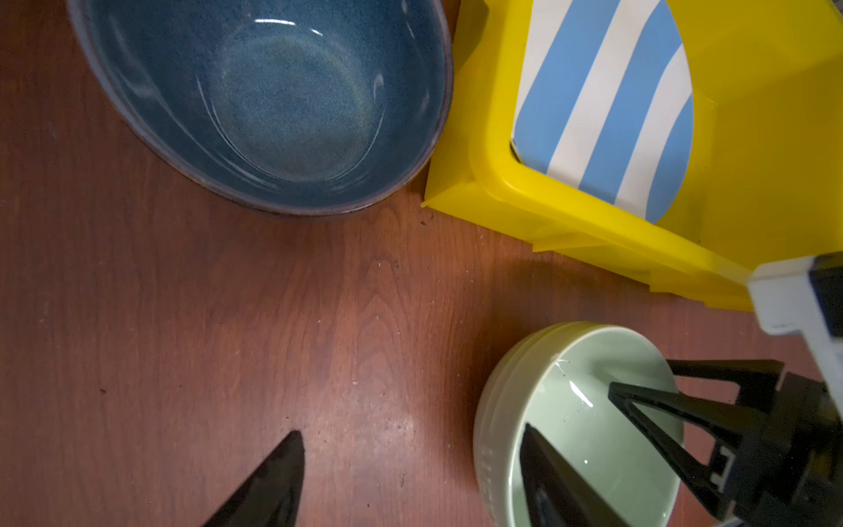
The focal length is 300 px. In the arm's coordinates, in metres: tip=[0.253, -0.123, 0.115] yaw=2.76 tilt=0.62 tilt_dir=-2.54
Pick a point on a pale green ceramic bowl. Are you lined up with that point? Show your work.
Pale green ceramic bowl: at (557, 388)
Where the gripper would land if it went straight down: (350, 364)
Error right in the image ≈ 0.163 m
Error up in the image ≈ -0.030 m
Image right, in the arm's axes = (cos(yaw), sin(yaw)) = (cos(2.76), sin(2.76)) = (-0.928, 0.372)
Image up, in the arm's axes = (-sin(yaw), cos(yaw)) = (-0.372, -0.928)
Move = error right × image right + error up × image up = 0.163 × (-0.928, 0.372) + (-0.030) × (-0.372, -0.928) = (-0.140, 0.088) m
Goal = tip + move = (0.253, -0.123) + (-0.140, 0.088) = (0.113, -0.035) m
Distance to move = √((-0.140)² + 0.088²) = 0.165 m
Lined up (within 0.02 m)? 0.165 ≥ 0.02, so no
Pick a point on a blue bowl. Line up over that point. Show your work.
Blue bowl: at (291, 99)
Where the gripper would land if it went straight down: (350, 364)
Error right in the image ≈ -0.037 m
Error up in the image ≈ 0.149 m
Image right, in the arm's axes = (cos(yaw), sin(yaw)) = (cos(2.76), sin(2.76)) = (-0.928, 0.372)
Image up, in the arm's axes = (-sin(yaw), cos(yaw)) = (-0.372, -0.928)
Move = error right × image right + error up × image up = -0.037 × (-0.928, 0.372) + 0.149 × (-0.372, -0.928) = (-0.021, -0.152) m
Goal = tip + move = (0.253, -0.123) + (-0.021, -0.152) = (0.232, -0.275) m
Distance to move = √((-0.021)² + (-0.152)²) = 0.153 m
Lined up to begin with (within 0.02 m)? 0.153 ≥ 0.02, so no
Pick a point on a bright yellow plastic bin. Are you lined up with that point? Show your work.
Bright yellow plastic bin: at (756, 207)
Where the gripper would land if it went straight down: (350, 364)
Error right in the image ≈ 0.404 m
Error up in the image ≈ 0.122 m
Image right, in the arm's axes = (cos(yaw), sin(yaw)) = (cos(2.76), sin(2.76)) = (-0.928, 0.372)
Image up, in the arm's axes = (-sin(yaw), cos(yaw)) = (-0.372, -0.928)
Move = error right × image right + error up × image up = 0.404 × (-0.928, 0.372) + 0.122 × (-0.372, -0.928) = (-0.420, 0.037) m
Goal = tip + move = (0.253, -0.123) + (-0.420, 0.037) = (-0.167, -0.086) m
Distance to move = √((-0.420)² + 0.037²) = 0.422 m
Lined up (within 0.02 m)? 0.422 ≥ 0.02, so no
